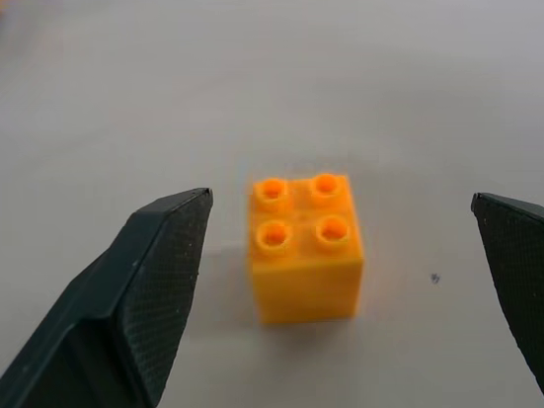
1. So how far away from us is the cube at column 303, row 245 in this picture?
Close to 0.114m.
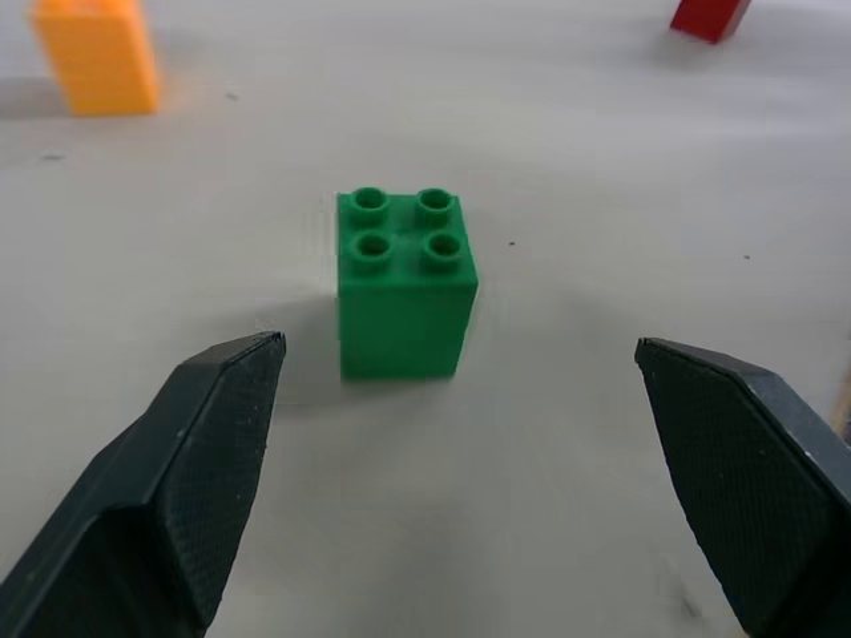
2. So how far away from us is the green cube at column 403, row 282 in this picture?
Close to 0.117m.
